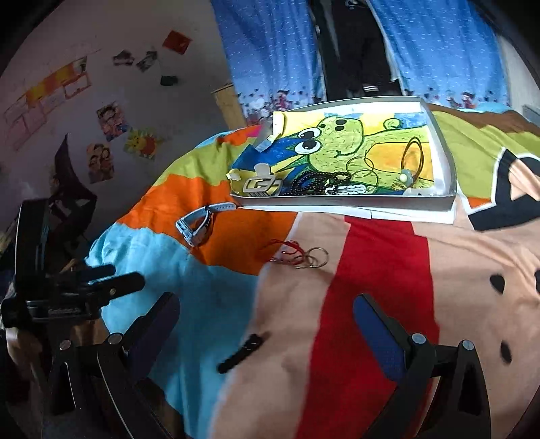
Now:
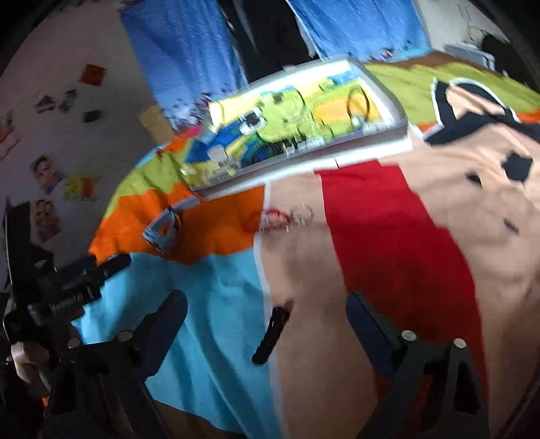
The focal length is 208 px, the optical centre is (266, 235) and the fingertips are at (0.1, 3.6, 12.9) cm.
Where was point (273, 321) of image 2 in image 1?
[247, 345]
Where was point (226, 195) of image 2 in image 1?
[260, 209]
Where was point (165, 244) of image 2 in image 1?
[191, 238]
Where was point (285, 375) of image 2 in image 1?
[232, 391]
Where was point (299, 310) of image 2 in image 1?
[269, 345]
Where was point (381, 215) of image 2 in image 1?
[388, 286]
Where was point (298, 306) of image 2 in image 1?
[271, 341]
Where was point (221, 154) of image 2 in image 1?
[265, 171]
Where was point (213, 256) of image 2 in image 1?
[224, 268]
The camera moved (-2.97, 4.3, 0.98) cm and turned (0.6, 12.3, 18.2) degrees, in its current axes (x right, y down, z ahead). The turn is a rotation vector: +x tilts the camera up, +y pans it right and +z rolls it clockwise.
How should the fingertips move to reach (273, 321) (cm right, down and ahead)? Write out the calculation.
Match in image 1: (247, 345)
Lens distortion: too large to triangulate
Depth by eye ≈ 17.1 cm
Right of the camera ≈ 0.7 cm
Down from the camera ≈ 7.6 cm
Offset = (right, down, depth) − fingertips = (0.7, 7.6, 17.1) − (0.1, 3.6, 12.9) = (0.6, 4.0, 4.2) cm
If I closed now, would that point be between the fingertips? no
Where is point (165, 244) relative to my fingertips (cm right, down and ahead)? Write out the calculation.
Match in image 1: (191, 238)
Lens distortion: small
Without the rotation = (191, 238) rotated by (-0.6, -12.3, -18.2) degrees = (142, 274)
Shift in y = 274 − 244 = 30 px
Pixels from centre = 274 − 235 = 39 px
Depth = (focal length × move down − pixels from centre × move ahead) ÷ shift = (208 × 4.3 − 39 × 0.98) ÷ 30 = (894.4 − 38.22) ÷ 30 = 856.18 ÷ 30 = 28.5 cm
Right of the camera ≈ -15.1 cm
Down from the camera ≈ 1.4 cm
Offset = (right, down, depth) − fingertips = (-15.1, 1.4, 28.5) − (0.1, 3.6, 12.9) = (-15.2, -2.2, 15.6) cm
If I closed now, would that point be between the fingertips? no
